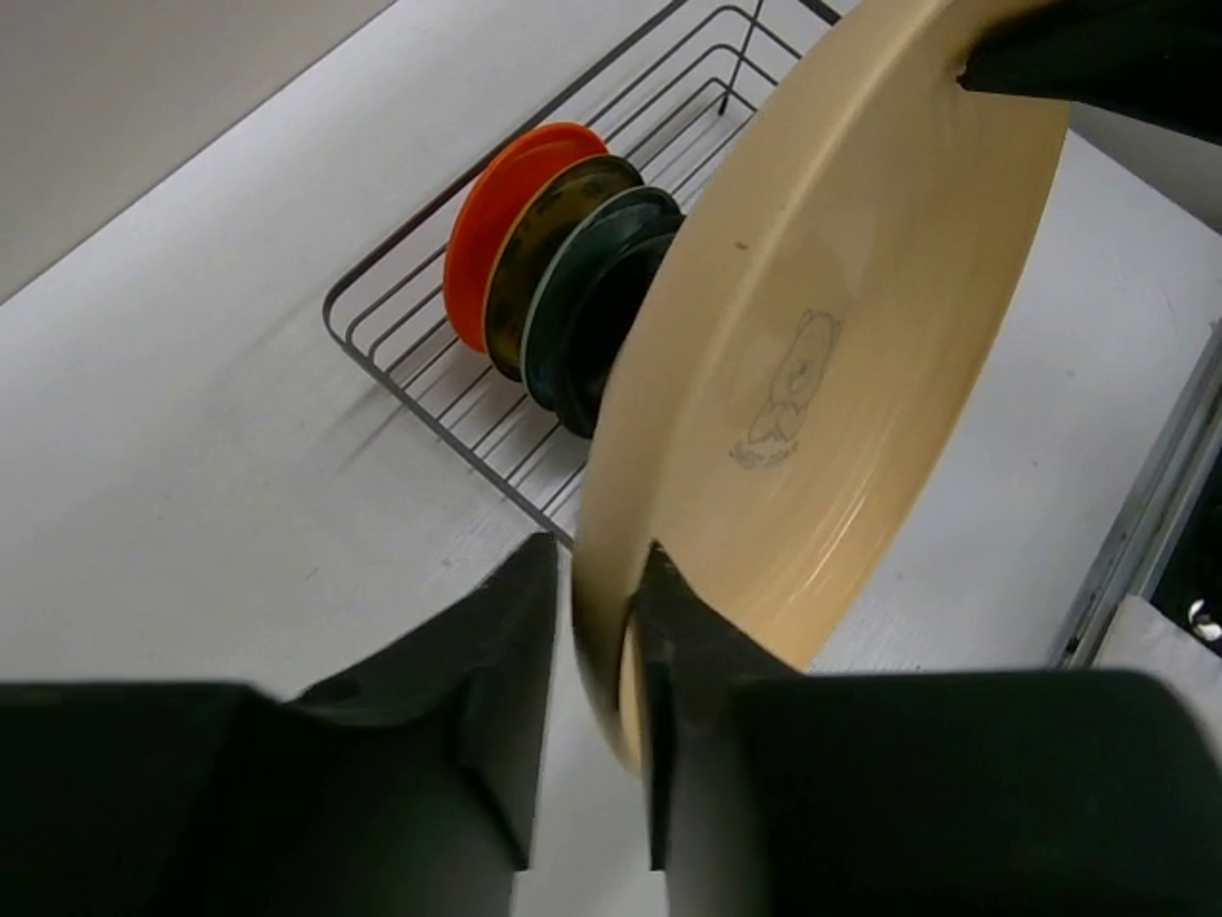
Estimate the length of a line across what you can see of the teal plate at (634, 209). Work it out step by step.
Actual span ~ 12.9 cm
Opposite edges: (523, 378), (646, 187)
Span in the image = sqrt((646 - 523)**2 + (378 - 187)**2) = 227 px
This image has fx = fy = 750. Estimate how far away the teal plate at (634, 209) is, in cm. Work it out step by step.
Depth = focal length * actual span / span in the image = 750 * 12.9 / 227 = 42.6 cm
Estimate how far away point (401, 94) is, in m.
0.573
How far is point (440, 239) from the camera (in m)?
0.543
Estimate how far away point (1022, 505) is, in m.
0.556
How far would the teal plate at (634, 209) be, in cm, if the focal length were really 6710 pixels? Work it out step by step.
Depth = focal length * actual span / span in the image = 6710 * 12.9 / 227 = 381.3 cm
